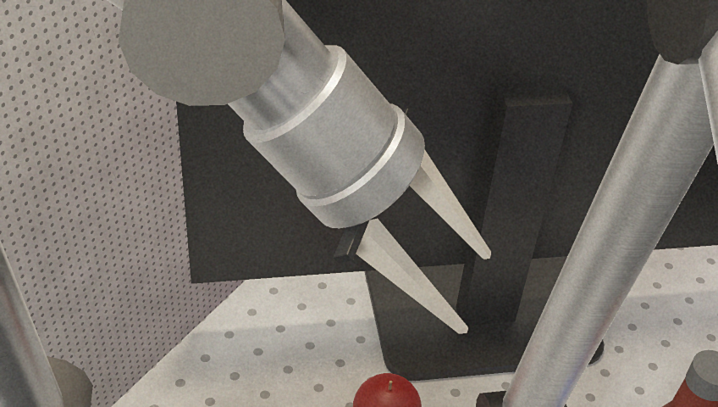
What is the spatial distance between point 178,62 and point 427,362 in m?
0.522

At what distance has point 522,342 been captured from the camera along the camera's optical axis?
93.9 centimetres

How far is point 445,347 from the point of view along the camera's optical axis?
3.046 feet

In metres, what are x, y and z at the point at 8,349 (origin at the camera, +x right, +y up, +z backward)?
(-0.211, -0.088, -0.577)

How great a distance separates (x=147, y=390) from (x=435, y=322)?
0.929 ft

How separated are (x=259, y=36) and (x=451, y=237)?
473mm

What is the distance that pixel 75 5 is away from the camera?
97.6 centimetres

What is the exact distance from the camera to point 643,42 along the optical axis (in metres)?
0.778

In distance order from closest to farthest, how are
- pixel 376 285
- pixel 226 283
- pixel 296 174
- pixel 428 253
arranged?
1. pixel 296 174
2. pixel 428 253
3. pixel 376 285
4. pixel 226 283

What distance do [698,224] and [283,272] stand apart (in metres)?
0.409

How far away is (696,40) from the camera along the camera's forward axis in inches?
15.66

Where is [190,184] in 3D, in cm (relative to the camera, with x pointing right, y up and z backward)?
(-14.1, 1.6, -80.5)

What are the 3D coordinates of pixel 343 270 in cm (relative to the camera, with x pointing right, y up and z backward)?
(-1.5, -6.3, -90.6)

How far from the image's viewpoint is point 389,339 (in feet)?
3.055

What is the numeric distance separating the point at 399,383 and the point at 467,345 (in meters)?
0.119

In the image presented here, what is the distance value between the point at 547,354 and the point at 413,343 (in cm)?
30.3

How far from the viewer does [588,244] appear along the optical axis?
548 millimetres

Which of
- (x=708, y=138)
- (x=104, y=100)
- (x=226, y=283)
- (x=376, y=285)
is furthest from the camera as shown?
(x=226, y=283)

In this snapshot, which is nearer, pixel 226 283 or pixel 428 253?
pixel 428 253

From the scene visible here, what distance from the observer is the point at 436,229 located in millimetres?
888

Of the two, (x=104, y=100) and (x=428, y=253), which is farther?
(x=104, y=100)

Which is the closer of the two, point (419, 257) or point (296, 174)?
point (296, 174)

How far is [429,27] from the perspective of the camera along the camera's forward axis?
736 millimetres
